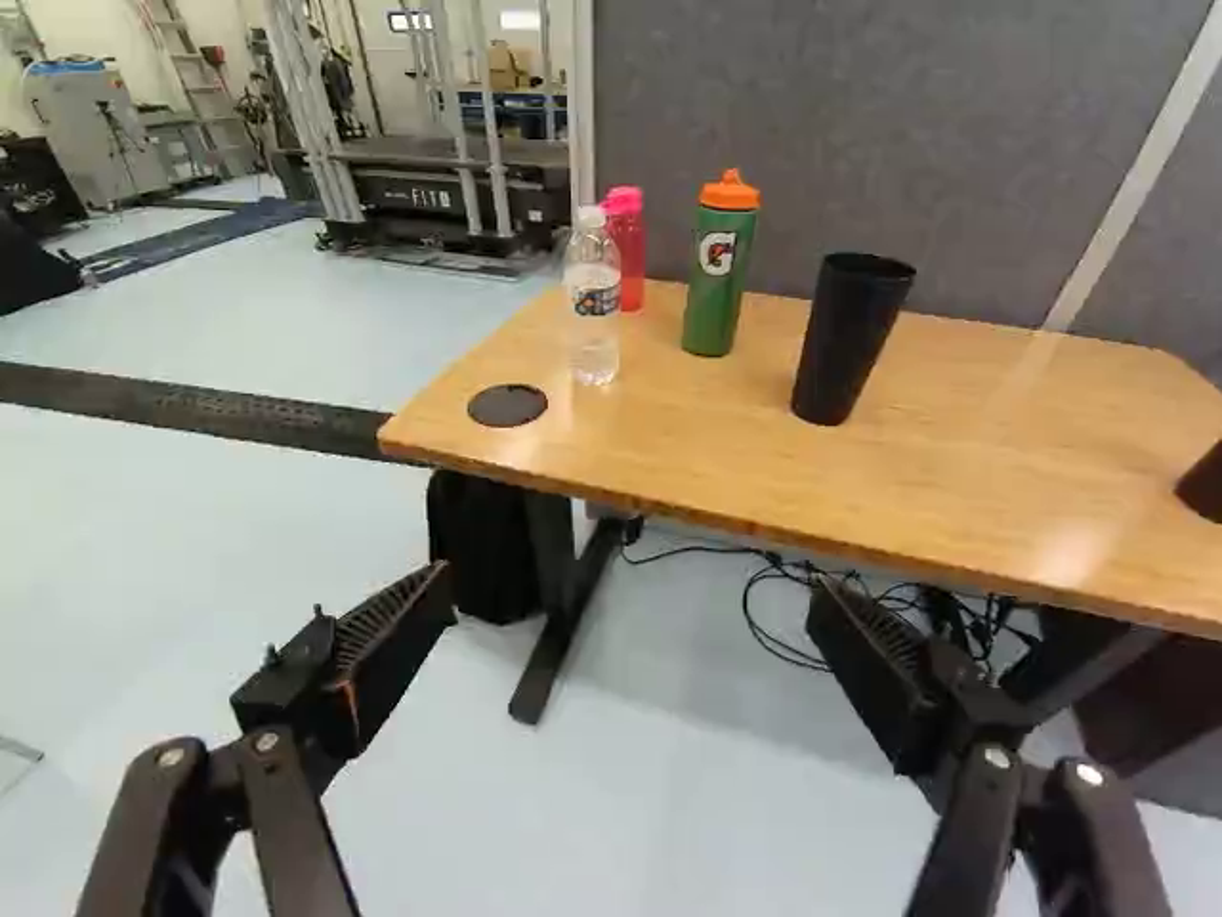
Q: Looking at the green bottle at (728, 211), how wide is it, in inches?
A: approximately 2.5 inches
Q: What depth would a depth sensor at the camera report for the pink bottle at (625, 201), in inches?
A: approximately 26.0 inches
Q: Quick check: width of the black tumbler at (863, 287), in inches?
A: approximately 2.9 inches
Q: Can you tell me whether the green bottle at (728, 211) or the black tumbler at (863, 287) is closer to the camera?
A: the black tumbler
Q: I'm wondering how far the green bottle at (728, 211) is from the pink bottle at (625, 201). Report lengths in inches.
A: approximately 8.1 inches
